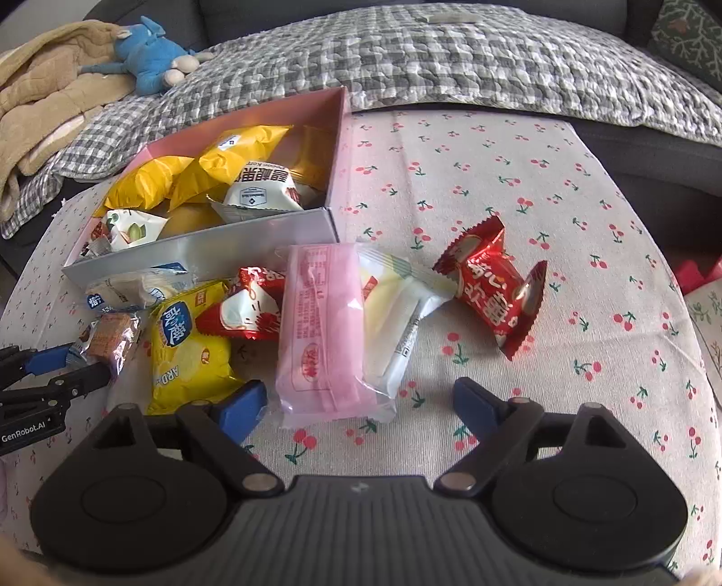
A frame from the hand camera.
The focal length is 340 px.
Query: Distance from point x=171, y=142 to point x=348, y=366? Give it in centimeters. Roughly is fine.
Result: 36
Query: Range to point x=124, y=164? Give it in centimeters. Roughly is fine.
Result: 37
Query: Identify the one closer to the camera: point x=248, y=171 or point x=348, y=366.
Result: point x=348, y=366
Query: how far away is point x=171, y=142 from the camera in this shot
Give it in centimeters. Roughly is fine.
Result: 32
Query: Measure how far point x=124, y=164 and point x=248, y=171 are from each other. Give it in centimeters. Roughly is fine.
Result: 34
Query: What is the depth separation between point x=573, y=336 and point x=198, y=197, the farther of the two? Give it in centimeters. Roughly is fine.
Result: 9
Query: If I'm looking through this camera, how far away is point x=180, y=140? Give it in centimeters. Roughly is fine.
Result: 32
